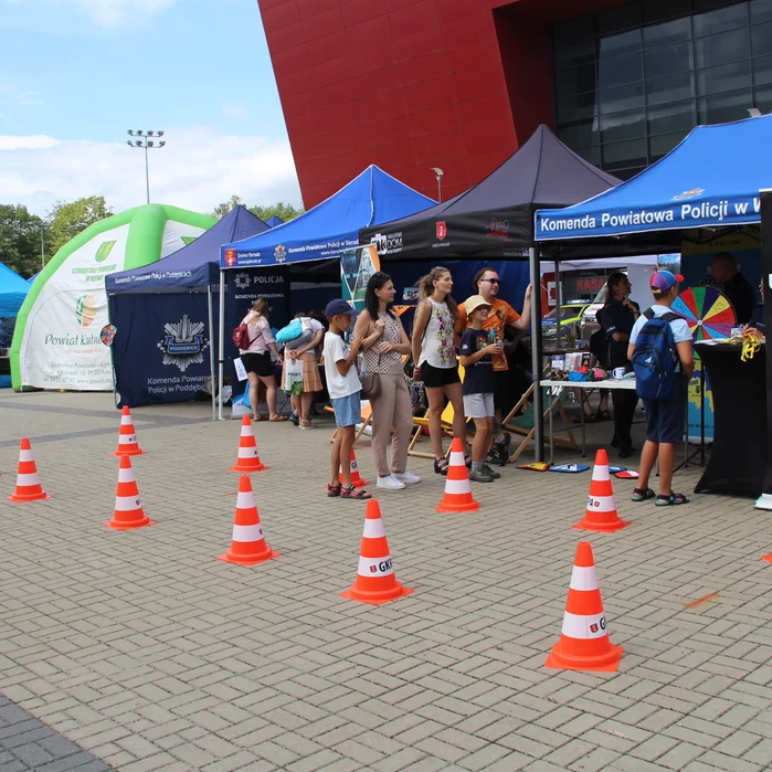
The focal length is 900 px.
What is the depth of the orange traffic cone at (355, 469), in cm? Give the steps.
Edges: (350, 449), (365, 486)
Real size ≈ 37.3 cm
Apparent size = √((365 - 350)² + (486 - 449)²) = 40 px
Distance from the camera = focal length · real size / apparent size = 900 · 37.3 / 40 = 839.2 cm
